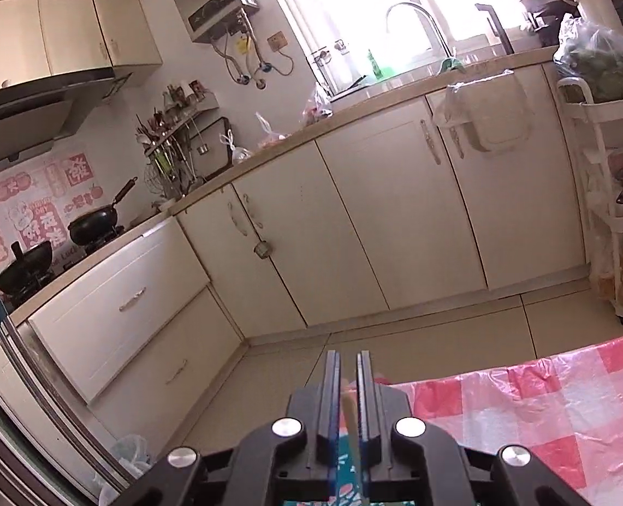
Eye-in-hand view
Question: Which of pixel (x=587, y=436) and pixel (x=583, y=222) is the camera farther from? Use a full sentence.
Answer: Out of pixel (x=587, y=436) and pixel (x=583, y=222), the one further from the camera is pixel (x=583, y=222).

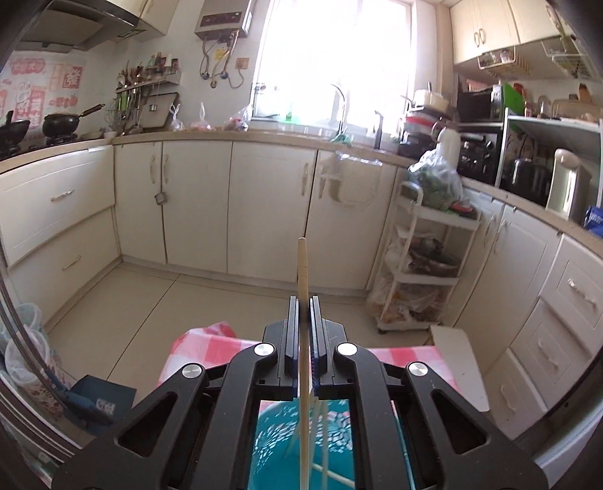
Question: Which of pixel (x=361, y=202) and pixel (x=139, y=111) is the camera farther from? Use a full sentence.
Answer: Out of pixel (x=361, y=202) and pixel (x=139, y=111), the one further from the camera is pixel (x=139, y=111).

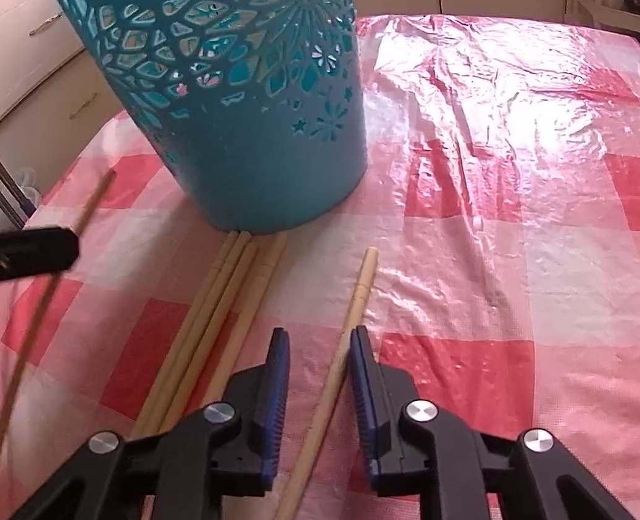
Question: Which of pixel (x=245, y=174) and pixel (x=108, y=116) is the camera farther from? Use a full sentence.
Answer: Out of pixel (x=245, y=174) and pixel (x=108, y=116), the one further from the camera is pixel (x=108, y=116).

